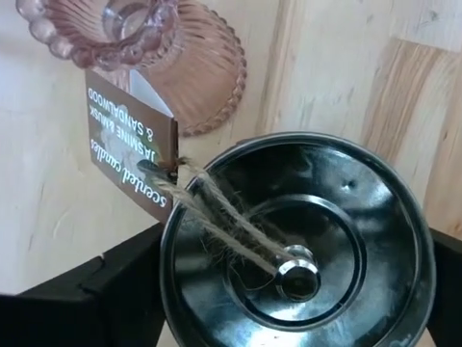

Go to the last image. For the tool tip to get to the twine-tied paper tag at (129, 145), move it 5.2 cm to the left, 3.1 cm up and 0.2 cm back.
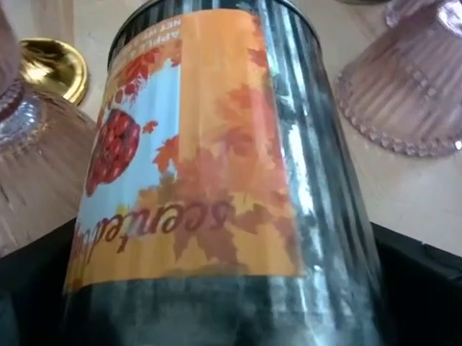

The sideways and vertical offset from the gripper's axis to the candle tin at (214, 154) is 0.5 cm to the left and 3.5 cm up.
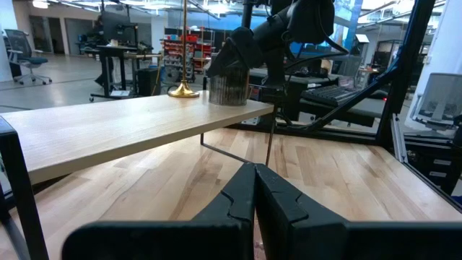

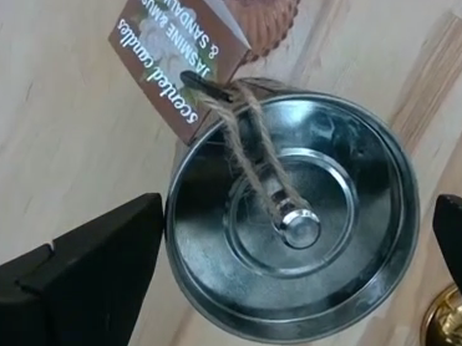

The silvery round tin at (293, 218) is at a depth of 9.7 cm.
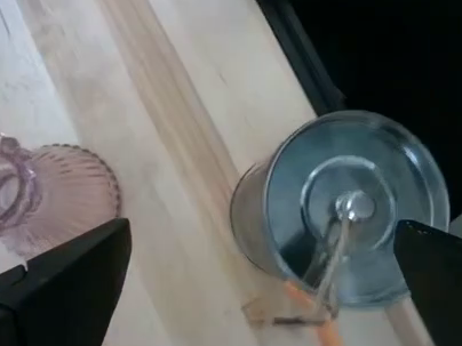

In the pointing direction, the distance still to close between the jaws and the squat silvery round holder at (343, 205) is 2.9 cm.
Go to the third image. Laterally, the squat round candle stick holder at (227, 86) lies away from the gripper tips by 2.1 cm to the left.
